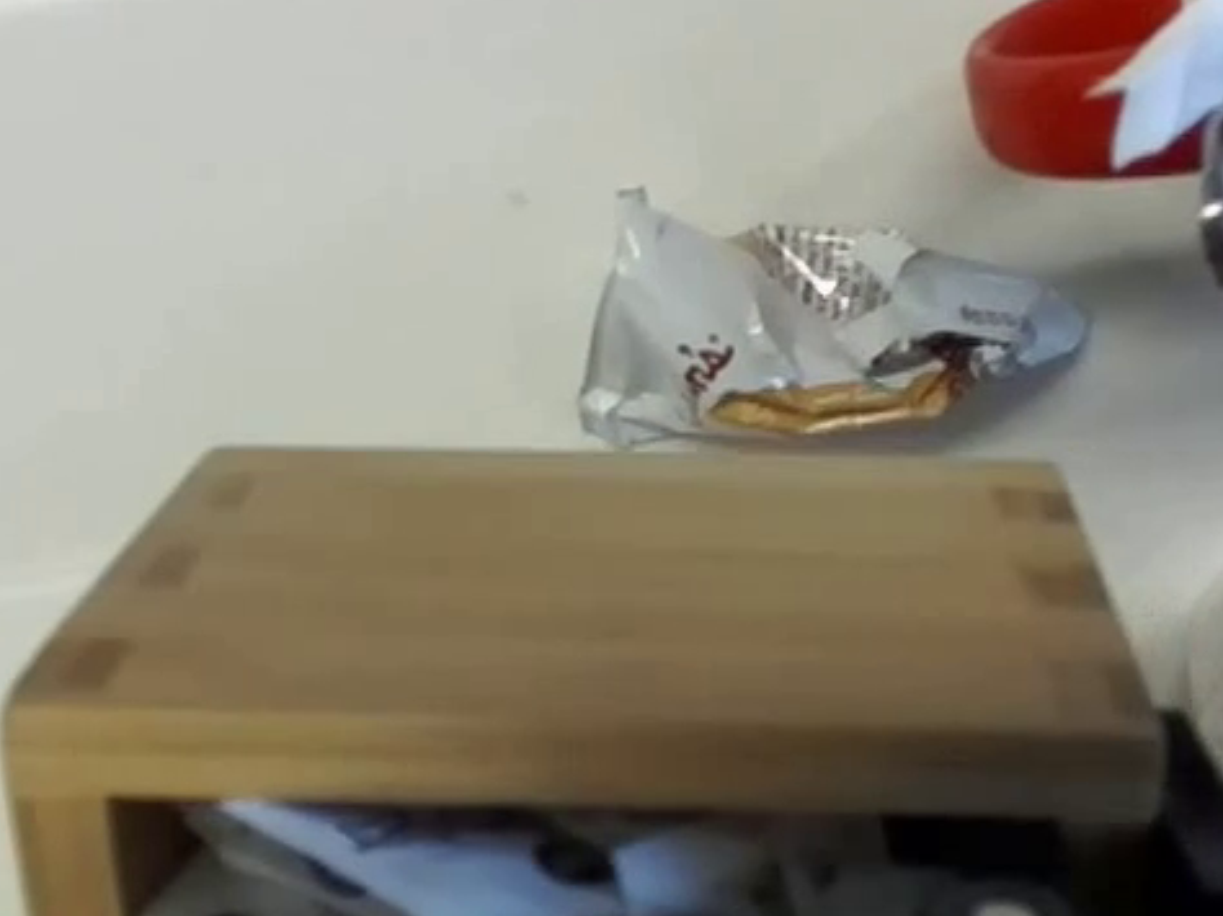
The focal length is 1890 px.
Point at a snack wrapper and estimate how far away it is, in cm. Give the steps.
Position in the image: (793, 331)
Edge pixels: (596, 314), (1004, 376)
Apparent size = √((1004 − 596)² + (376 − 314)²) = 413 px
True size ≈ 7.4 cm
Depth = focal length × true size ÷ apparent size = 1890 × 7.4 ÷ 413 = 33.9 cm
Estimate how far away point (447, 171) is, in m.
0.36
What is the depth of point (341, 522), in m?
0.17
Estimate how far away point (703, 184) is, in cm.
36.0
